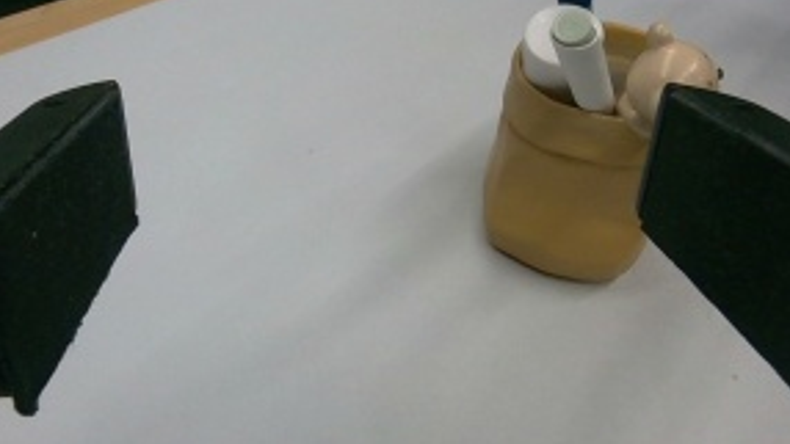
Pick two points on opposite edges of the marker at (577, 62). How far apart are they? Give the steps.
Physical size ≈ 1.3 cm
Edges: (561, 65), (604, 58)
Apparent size = √((604 - 561)² + (65 - 58)²) = 44 px
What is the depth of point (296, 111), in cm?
34.0
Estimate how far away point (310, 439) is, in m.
0.195
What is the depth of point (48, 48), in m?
0.394
